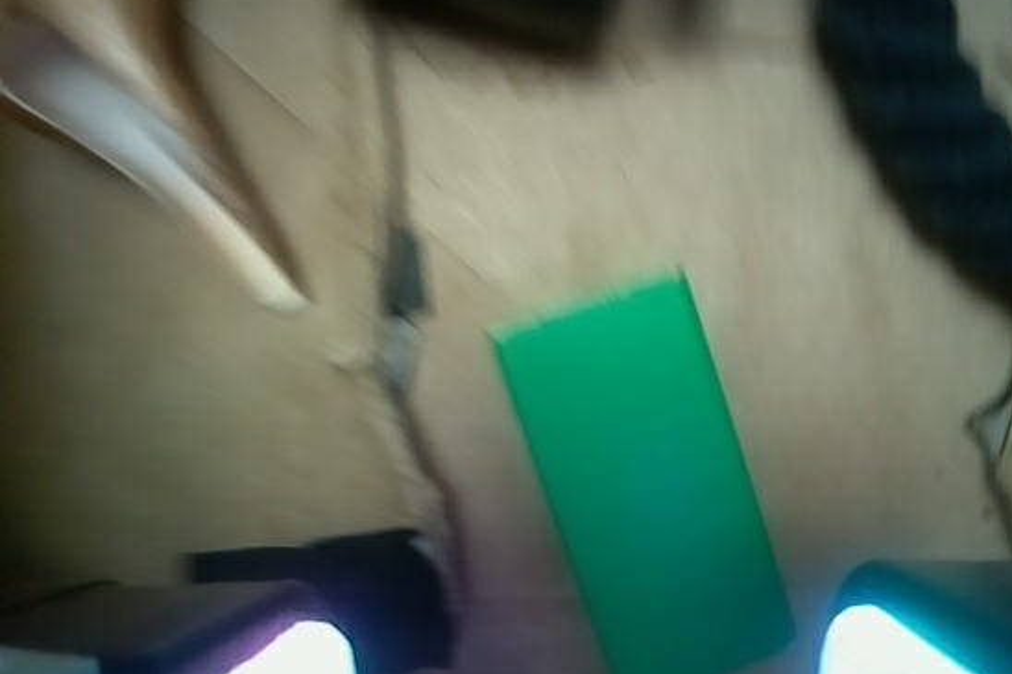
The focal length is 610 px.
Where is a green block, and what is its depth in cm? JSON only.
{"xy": [614, 377], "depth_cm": 8.6}
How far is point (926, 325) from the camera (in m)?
0.10
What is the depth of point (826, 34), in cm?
8.9
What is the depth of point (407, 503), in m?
0.10
